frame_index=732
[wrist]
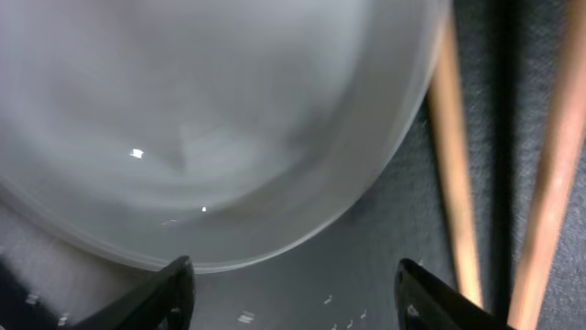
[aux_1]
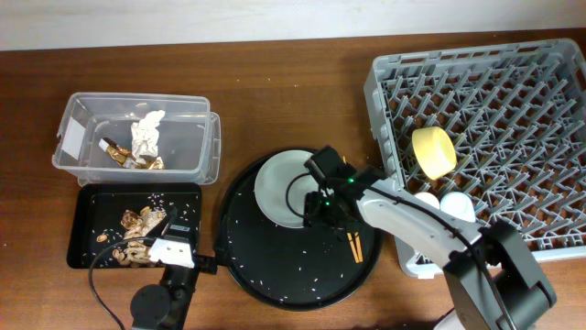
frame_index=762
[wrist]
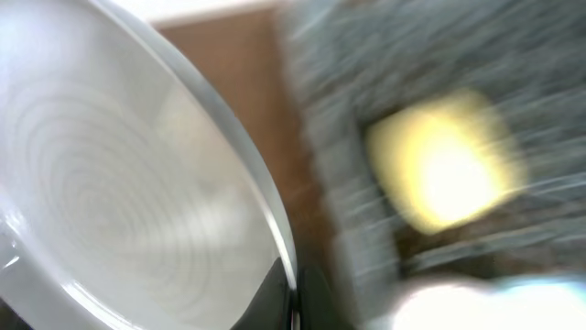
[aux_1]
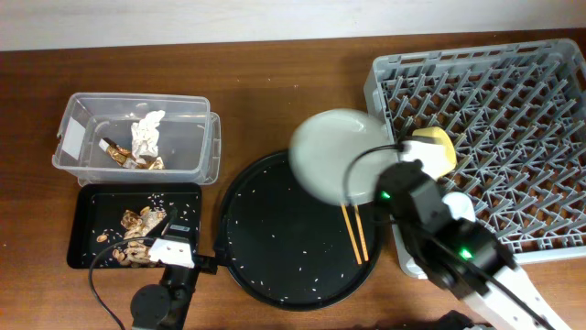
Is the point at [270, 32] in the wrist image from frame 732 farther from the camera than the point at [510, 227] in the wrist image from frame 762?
no
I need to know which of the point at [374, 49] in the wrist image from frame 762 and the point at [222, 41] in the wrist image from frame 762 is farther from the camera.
the point at [222, 41] in the wrist image from frame 762
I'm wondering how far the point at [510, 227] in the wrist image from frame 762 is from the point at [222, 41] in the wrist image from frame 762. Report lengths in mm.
approximately 459 mm
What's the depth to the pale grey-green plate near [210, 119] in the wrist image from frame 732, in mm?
approximately 115 mm
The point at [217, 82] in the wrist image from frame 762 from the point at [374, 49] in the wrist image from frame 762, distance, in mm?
approximately 228 mm
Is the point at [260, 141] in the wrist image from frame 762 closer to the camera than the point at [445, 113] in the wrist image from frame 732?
no
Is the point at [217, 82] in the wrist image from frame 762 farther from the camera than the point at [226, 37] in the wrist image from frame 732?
yes
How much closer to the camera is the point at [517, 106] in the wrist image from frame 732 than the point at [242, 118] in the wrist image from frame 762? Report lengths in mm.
320 mm
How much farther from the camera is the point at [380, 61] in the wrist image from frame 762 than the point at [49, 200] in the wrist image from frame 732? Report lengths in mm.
252 mm
